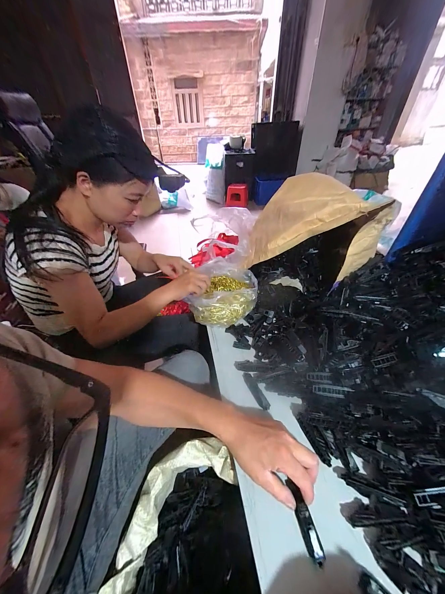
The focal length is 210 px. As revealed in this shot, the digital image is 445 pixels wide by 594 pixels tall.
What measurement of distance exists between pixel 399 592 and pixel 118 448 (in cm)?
44.3

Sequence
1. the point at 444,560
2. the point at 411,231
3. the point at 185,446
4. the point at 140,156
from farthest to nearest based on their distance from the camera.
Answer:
the point at 411,231 → the point at 140,156 → the point at 185,446 → the point at 444,560

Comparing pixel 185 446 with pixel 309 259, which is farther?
pixel 309 259

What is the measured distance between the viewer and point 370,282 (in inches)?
20.98

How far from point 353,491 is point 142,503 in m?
0.35

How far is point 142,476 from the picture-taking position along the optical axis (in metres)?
0.42

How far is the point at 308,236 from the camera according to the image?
54.4 cm

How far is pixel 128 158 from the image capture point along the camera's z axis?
450mm

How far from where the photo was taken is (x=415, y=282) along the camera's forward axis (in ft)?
1.64

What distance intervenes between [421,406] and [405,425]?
0.133ft

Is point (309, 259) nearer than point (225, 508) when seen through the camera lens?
No

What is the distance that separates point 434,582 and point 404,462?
0.11 meters

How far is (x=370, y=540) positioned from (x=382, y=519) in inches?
1.16

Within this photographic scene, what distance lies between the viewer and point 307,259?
0.64 meters

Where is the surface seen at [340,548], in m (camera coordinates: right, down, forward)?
(0.153, 0.326, 0.275)

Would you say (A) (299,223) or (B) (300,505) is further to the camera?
(A) (299,223)

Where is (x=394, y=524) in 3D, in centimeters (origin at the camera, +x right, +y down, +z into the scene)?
(22.9, 30.2, 28.2)

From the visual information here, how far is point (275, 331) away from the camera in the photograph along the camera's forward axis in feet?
1.80

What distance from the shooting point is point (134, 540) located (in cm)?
36.0

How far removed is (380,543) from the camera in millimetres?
275

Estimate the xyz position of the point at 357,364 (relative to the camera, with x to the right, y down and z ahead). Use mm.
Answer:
(266, 133, 419)

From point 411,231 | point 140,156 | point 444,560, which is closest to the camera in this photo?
point 444,560

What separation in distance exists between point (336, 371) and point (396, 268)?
1.096 ft
